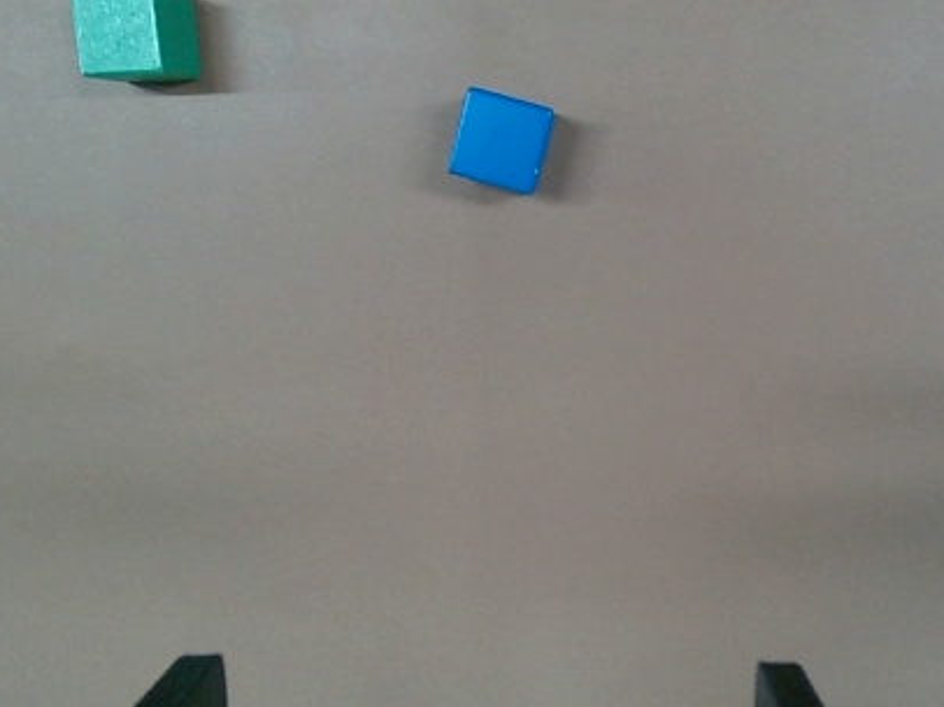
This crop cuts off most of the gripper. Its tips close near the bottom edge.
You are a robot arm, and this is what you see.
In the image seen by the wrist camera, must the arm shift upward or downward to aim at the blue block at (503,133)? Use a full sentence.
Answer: In my own camera frame, to point at the blue block at (503,133) I have to go up.
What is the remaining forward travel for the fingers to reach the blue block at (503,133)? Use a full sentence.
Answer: Along where the gripper points, the separation between its tips and the blue block at (503,133) is 0.340 metres.
